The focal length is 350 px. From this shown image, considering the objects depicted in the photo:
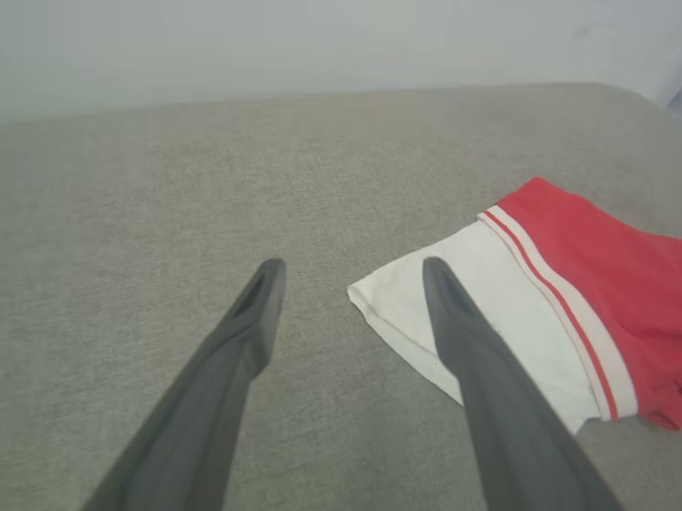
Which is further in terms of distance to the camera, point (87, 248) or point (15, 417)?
point (87, 248)

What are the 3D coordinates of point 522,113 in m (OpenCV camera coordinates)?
(0.211, -0.166, 0.382)

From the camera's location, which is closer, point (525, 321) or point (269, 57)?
point (525, 321)

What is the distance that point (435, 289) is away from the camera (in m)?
0.089

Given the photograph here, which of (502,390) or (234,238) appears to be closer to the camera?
(502,390)

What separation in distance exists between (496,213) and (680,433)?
0.175 m

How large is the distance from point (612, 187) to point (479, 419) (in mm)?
346

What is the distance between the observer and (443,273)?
0.306 ft

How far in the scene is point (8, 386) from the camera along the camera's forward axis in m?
0.169

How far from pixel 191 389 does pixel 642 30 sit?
0.989 metres

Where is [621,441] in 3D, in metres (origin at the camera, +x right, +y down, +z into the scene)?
(0.156, 0.104, 0.180)

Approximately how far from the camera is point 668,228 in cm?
27.8

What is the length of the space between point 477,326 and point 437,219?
190 millimetres

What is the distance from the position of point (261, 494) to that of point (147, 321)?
0.105 metres

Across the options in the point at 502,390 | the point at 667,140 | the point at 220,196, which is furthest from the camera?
the point at 667,140

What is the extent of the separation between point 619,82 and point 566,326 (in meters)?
0.864

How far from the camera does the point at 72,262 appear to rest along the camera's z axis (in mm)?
213

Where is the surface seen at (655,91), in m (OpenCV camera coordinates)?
(0.816, -0.426, 0.801)

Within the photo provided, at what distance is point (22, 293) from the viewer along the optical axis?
0.199m

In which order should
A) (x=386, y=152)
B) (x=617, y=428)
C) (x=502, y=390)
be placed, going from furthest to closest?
(x=386, y=152), (x=617, y=428), (x=502, y=390)

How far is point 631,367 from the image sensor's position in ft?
0.561

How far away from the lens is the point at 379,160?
29.5 centimetres

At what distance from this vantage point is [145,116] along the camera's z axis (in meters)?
0.323
